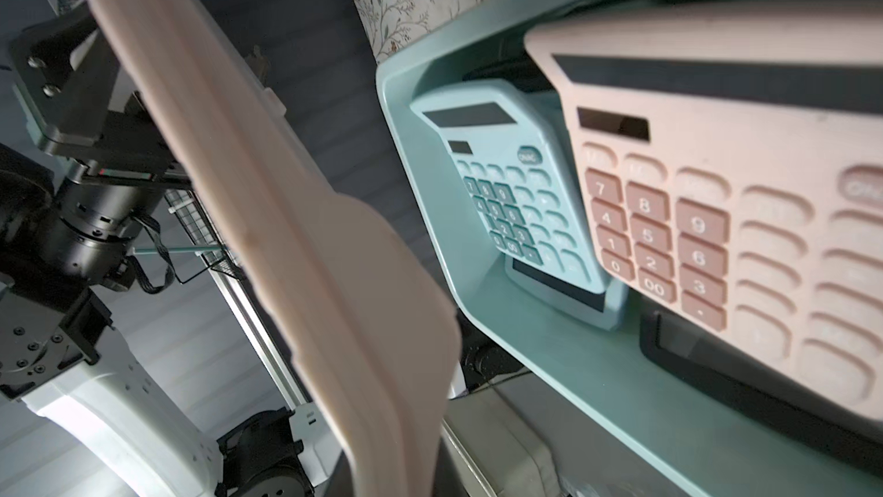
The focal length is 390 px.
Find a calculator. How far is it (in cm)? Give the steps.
Location: (503, 142)
Edges: (471, 81), (597, 293)
Size in pixels = sqrt((597 - 471)**2 + (293 - 81)**2) = 247 px
True size ~ 14.5 cm
Depth = focal length * true size / size in pixels = 390 * 14.5 / 247 = 22.9 cm
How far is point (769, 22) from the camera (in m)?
0.10
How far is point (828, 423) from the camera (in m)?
0.16
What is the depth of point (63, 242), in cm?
27.1
